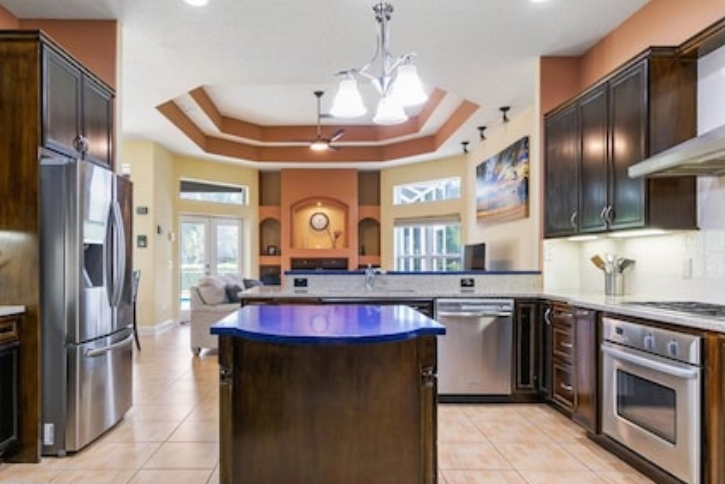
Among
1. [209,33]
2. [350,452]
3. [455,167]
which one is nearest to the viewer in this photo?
[350,452]

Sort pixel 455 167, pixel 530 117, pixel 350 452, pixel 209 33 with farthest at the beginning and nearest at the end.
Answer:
pixel 455 167 → pixel 530 117 → pixel 209 33 → pixel 350 452

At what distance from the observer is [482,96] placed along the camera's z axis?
6.60 m

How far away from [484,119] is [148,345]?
539cm

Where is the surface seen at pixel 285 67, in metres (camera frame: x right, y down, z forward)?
(-0.77, -1.68, 5.46)

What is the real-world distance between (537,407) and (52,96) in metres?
4.12

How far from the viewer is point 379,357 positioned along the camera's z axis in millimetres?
2219

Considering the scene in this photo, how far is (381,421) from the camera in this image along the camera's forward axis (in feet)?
7.20

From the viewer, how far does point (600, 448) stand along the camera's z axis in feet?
11.7

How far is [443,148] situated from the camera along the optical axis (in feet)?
30.2

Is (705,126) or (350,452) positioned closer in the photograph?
(350,452)

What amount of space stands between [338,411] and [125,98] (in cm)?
523

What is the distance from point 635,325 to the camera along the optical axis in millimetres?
3157

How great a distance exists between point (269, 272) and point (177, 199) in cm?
233

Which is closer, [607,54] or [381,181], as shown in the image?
[607,54]

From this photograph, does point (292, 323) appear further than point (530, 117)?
No

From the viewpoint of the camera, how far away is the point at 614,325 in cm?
337

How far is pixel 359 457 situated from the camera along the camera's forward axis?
2168 mm

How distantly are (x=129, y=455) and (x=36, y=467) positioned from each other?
51 cm

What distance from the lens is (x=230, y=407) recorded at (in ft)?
6.89

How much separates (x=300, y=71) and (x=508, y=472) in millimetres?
4133

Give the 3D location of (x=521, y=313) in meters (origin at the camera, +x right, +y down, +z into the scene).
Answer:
(1.28, 0.59, 4.60)

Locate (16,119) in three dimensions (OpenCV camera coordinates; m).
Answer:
(-1.97, -0.70, 3.01)
